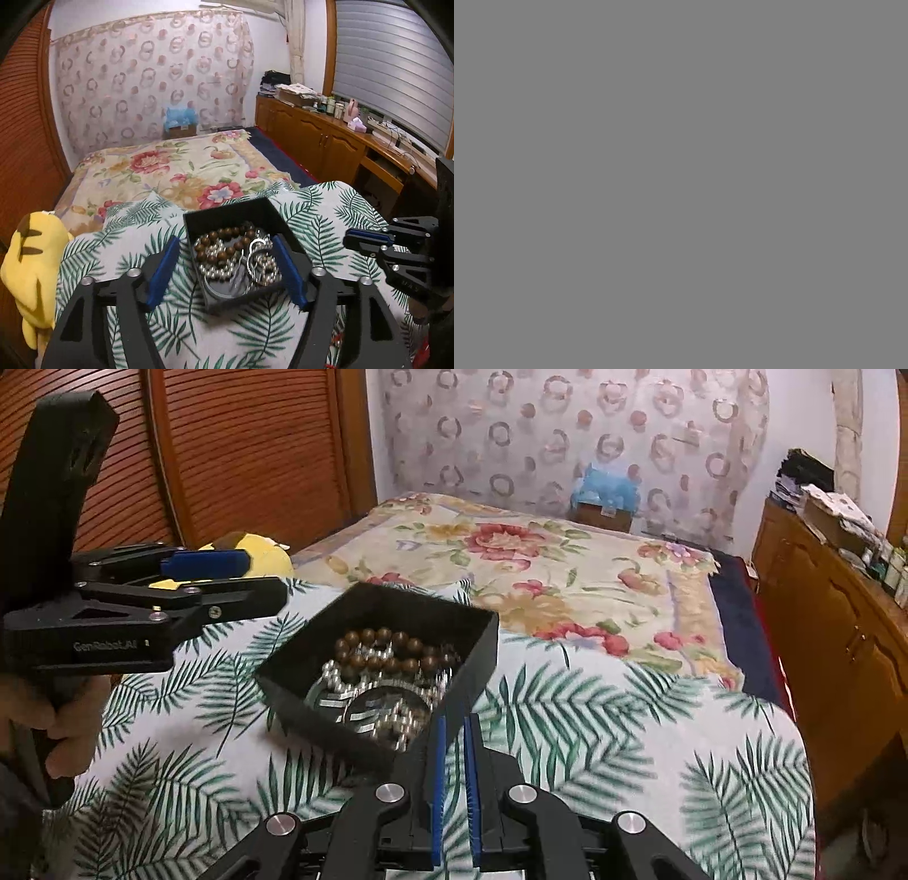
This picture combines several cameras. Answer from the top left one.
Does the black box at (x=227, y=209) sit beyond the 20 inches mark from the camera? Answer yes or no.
no
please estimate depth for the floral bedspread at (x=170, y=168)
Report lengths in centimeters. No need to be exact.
96 centimeters
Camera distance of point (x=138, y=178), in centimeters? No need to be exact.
87 centimeters
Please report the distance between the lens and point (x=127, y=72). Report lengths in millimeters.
1277 millimeters
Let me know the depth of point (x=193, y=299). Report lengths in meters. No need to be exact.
0.19 meters
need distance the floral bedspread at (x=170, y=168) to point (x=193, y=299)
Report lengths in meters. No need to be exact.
0.87 meters
